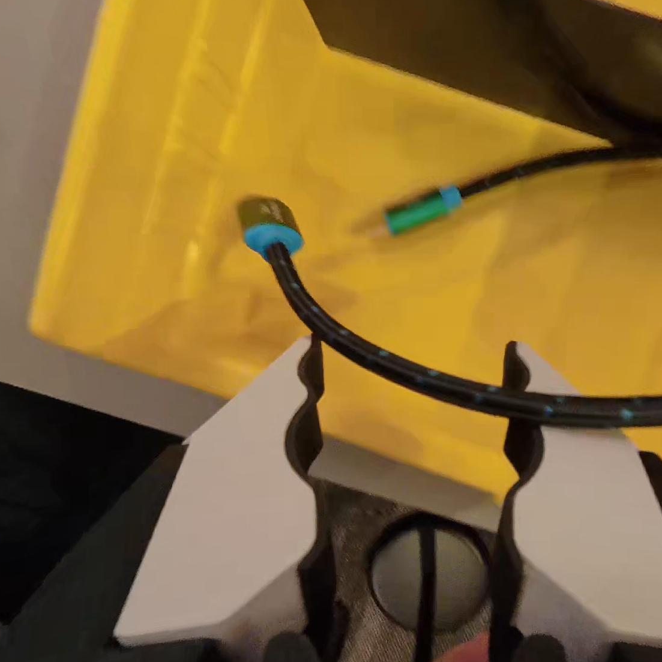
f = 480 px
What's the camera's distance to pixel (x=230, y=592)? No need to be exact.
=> The camera depth at pixel (x=230, y=592) is 7 centimetres.
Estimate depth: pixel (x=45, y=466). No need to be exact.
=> Along the camera's viewing axis, pixel (x=45, y=466) is 34 centimetres out.
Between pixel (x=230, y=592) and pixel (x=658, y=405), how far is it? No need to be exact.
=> Between pixel (x=658, y=405) and pixel (x=230, y=592), the distance is 8 centimetres.
